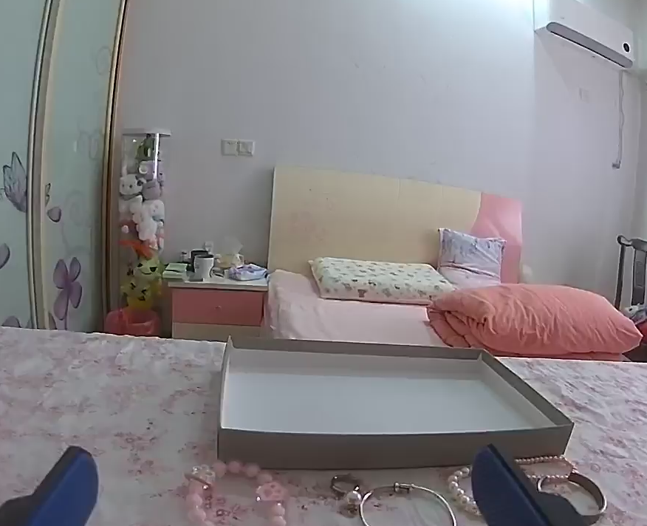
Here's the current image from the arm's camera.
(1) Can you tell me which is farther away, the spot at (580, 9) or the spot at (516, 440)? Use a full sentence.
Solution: From the camera's viewpoint, the farther of the spot at (580, 9) and the spot at (516, 440) is the spot at (580, 9).
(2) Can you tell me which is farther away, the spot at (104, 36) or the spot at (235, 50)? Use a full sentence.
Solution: From the camera's viewpoint, the farther of the spot at (104, 36) and the spot at (235, 50) is the spot at (235, 50).
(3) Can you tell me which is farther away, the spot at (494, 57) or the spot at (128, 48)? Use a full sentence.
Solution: From the camera's viewpoint, the farther of the spot at (494, 57) and the spot at (128, 48) is the spot at (494, 57).
